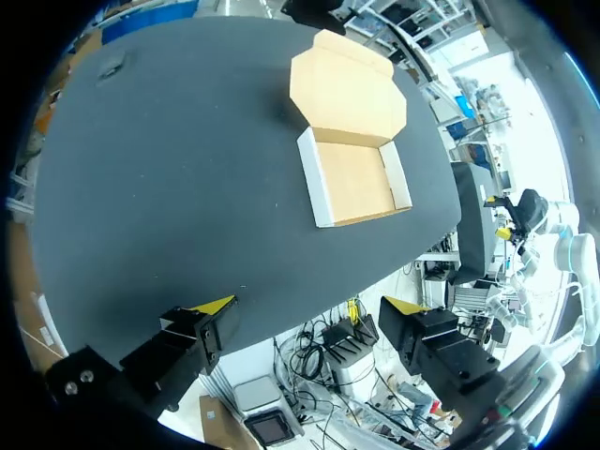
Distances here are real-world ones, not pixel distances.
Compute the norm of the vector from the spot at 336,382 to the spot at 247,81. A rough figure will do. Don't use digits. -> One hundred thirty-four centimetres.
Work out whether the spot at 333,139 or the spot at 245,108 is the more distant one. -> The spot at 333,139.
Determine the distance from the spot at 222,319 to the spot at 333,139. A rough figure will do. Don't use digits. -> Thirty-one centimetres.
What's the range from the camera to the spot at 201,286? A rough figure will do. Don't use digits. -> Twenty-one centimetres.
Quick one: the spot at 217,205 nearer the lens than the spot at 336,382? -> Yes.
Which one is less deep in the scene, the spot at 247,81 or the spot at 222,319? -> The spot at 222,319.
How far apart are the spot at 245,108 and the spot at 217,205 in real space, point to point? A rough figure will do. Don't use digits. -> Sixteen centimetres.
